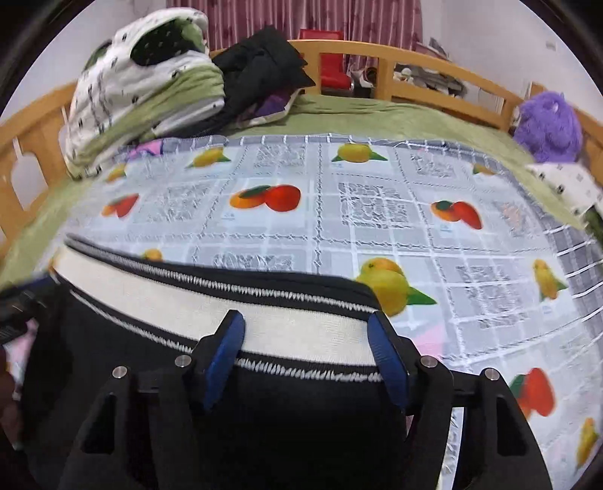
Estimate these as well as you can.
- I want to know how far the point at [265, 280] is from the bed seen at [377, 109]. (Unit: inches)
- 29.0 inches
- distance from camera to the point at [265, 280]? (Unit: inches)
- 4.4 inches
- how about the bed seen at [377, 109], is it farther than 40 inches from the camera
Reply YES or NO.
- NO
- How much distance separates the camera from the point at [378, 346]? (Unit: inches)
- 3.5 inches
- What's the z-distance of the point at [359, 60] from the camera? (Unit: inches)
- 51.3 inches
- quick q: the point at [485, 367] under 4 inches from the cam? Reply YES or NO.
- NO
- quick check: the point at [249, 340] or the point at [276, 74] closer to cam?
- The point at [249, 340]
- How far away does the point at [451, 257] sit from the point where this was shot? (Unit: inches)
- 8.4 inches
